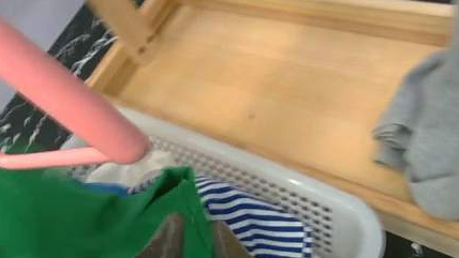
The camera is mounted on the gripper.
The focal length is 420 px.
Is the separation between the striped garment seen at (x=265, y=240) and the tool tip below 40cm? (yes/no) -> Yes.
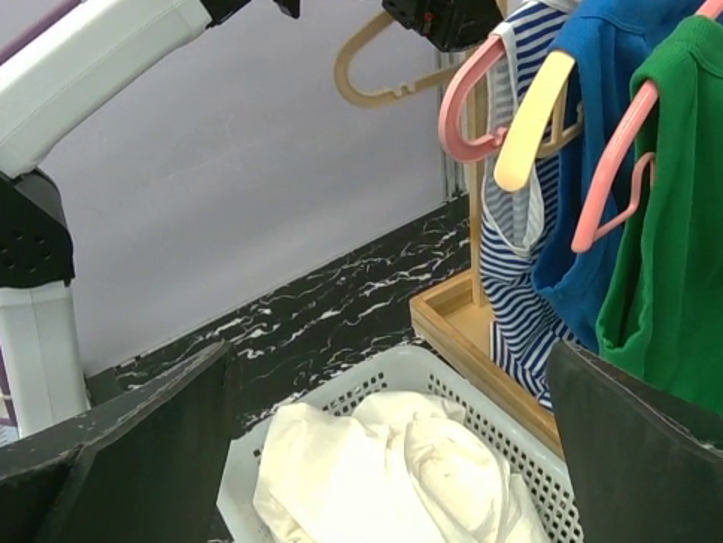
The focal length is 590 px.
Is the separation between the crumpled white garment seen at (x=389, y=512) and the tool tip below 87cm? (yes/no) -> Yes.
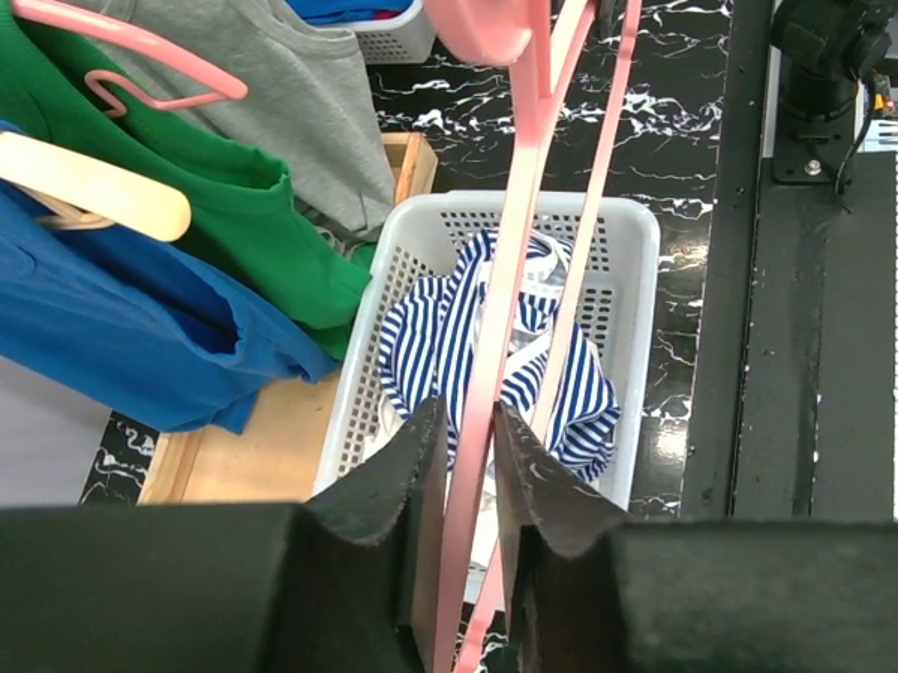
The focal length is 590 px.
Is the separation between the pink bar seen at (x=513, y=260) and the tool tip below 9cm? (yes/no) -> Yes.
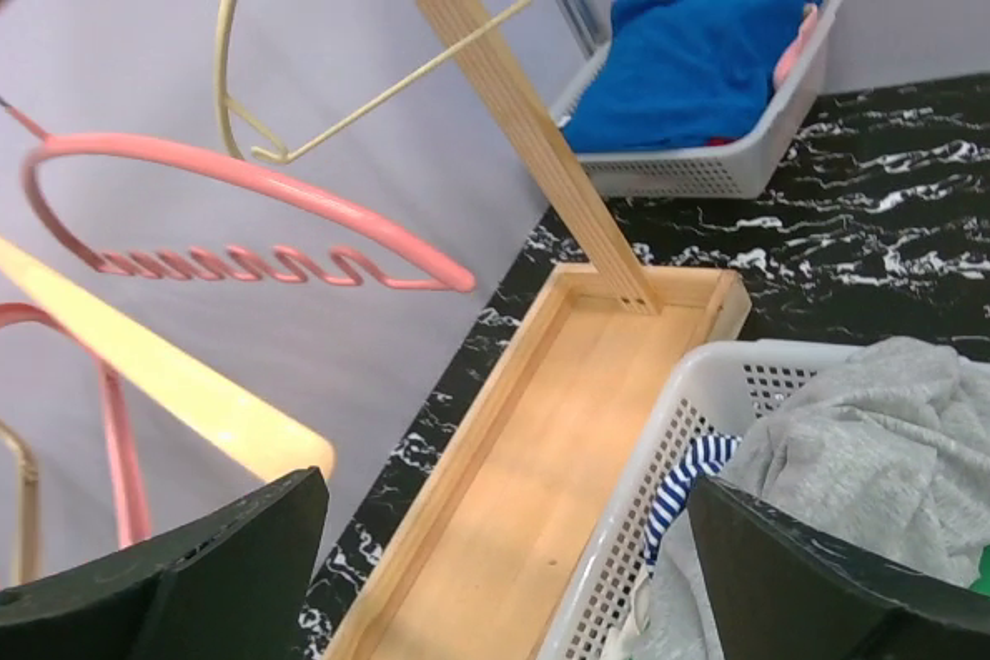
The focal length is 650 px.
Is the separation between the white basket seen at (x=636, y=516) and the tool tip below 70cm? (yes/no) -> Yes.
